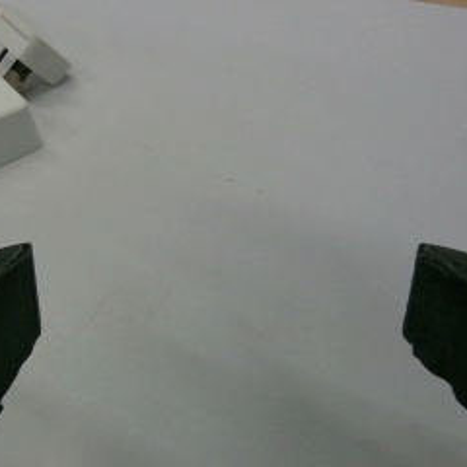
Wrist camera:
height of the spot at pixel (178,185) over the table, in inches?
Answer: 0.0 in
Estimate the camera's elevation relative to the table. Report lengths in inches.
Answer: 5.1 in
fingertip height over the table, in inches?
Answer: 1.5 in
